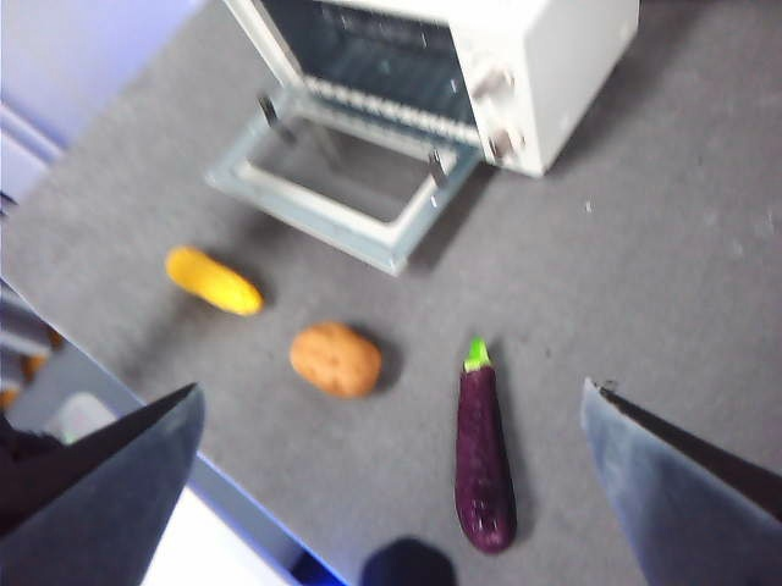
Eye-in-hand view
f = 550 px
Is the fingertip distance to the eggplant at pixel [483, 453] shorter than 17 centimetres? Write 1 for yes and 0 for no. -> 0
